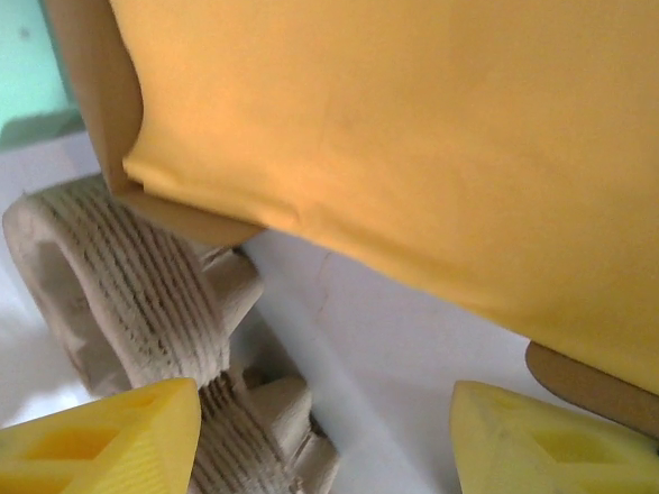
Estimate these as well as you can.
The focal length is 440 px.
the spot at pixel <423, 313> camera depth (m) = 0.16
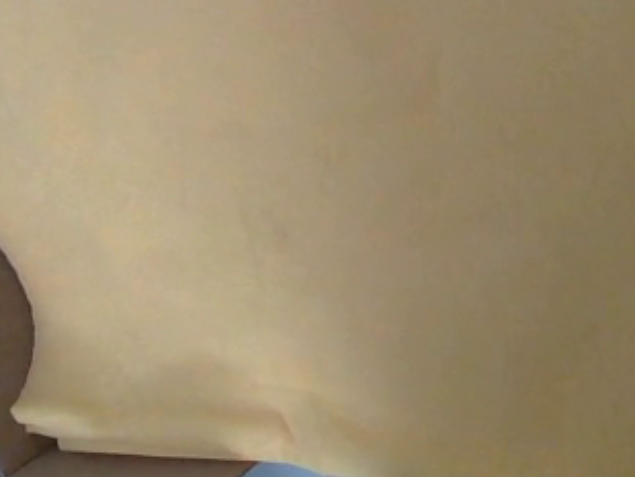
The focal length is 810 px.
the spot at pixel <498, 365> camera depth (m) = 0.08
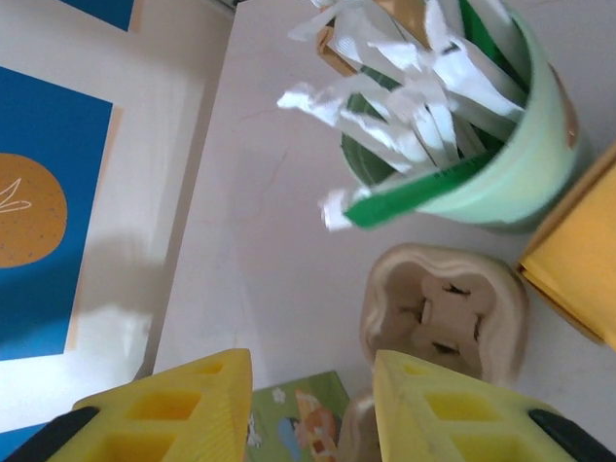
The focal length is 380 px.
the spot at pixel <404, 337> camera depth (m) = 0.30
